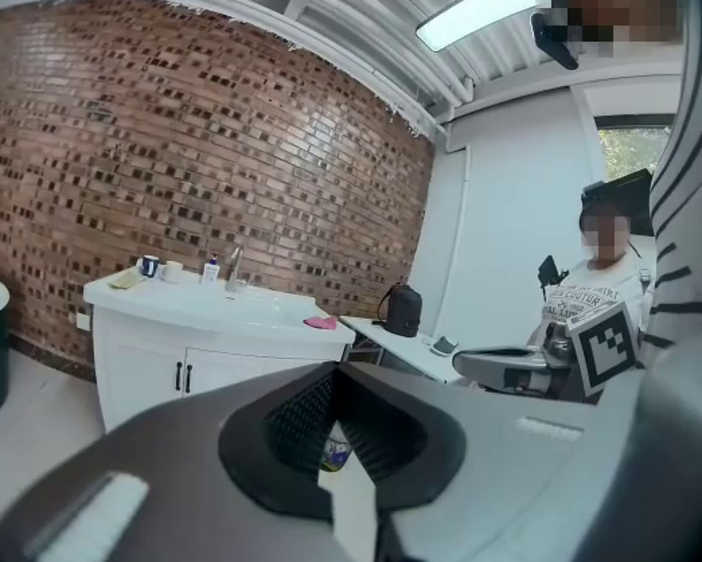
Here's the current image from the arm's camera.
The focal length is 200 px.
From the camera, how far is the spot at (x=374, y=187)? 143.2 cm
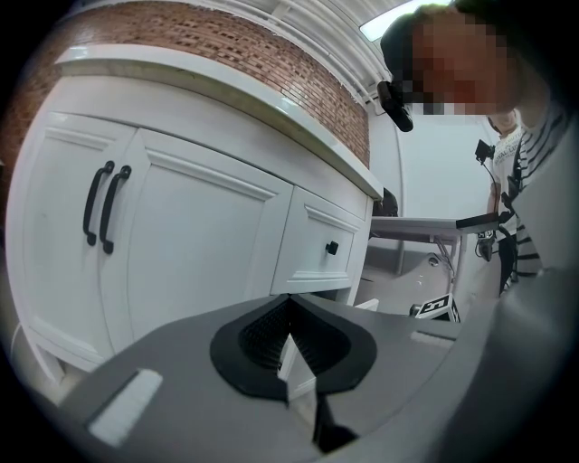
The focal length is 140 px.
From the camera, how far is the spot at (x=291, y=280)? 27.3 cm
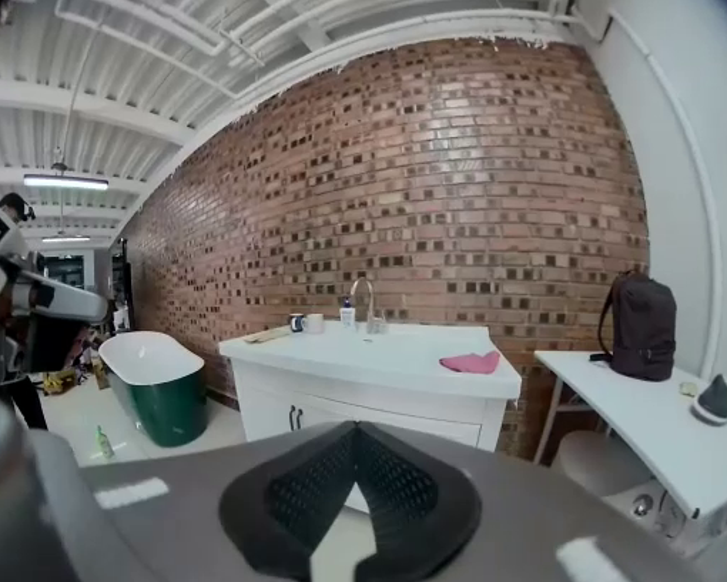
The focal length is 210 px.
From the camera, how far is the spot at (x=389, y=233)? 101.5 cm
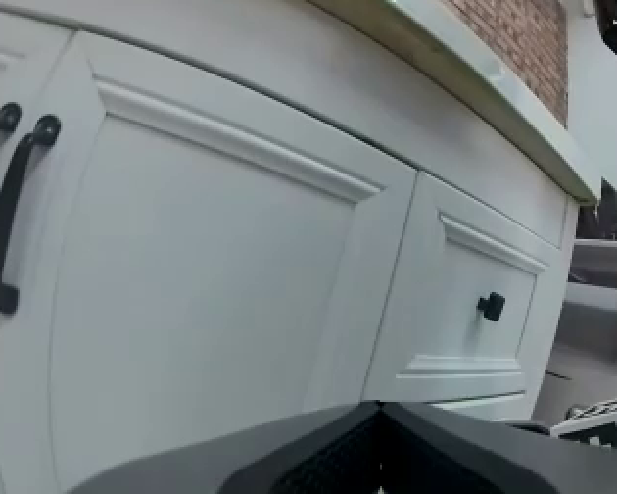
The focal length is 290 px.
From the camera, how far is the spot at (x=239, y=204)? 20.8 cm
